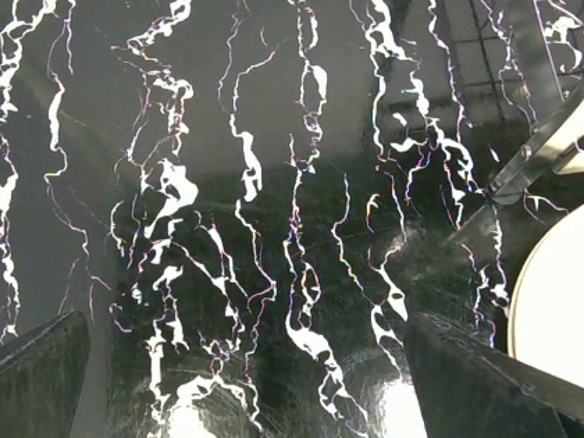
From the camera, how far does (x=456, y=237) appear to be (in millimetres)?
366

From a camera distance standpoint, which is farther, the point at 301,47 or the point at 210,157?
the point at 301,47

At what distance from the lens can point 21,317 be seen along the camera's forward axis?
13.79 inches

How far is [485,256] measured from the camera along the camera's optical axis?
0.362 meters

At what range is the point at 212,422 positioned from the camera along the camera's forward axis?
32.9 centimetres

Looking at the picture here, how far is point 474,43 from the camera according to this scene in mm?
413

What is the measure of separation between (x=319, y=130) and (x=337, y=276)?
10.6 centimetres

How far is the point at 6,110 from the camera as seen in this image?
400 mm

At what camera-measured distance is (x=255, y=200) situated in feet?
1.232

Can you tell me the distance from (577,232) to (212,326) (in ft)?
0.777

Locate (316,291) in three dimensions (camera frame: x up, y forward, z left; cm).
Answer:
(-4.8, 35.5, -1.6)

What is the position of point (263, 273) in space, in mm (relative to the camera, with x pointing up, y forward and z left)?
(-36, 359, 19)

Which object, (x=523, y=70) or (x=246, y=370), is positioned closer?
(x=246, y=370)

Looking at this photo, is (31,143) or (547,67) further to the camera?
(31,143)

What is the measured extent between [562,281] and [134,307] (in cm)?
27.2

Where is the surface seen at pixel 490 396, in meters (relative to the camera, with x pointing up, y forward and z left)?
(-0.033, 0.101, -0.037)

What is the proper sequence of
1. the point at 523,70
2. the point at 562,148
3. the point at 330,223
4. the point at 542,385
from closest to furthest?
the point at 542,385
the point at 562,148
the point at 330,223
the point at 523,70

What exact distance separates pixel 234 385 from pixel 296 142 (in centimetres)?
17.3

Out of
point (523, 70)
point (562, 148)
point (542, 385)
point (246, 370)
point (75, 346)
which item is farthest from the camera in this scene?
point (523, 70)

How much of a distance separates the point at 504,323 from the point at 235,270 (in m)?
0.176

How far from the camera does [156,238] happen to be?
0.368m

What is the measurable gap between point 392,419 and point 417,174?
163 millimetres

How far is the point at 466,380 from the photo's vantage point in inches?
4.40
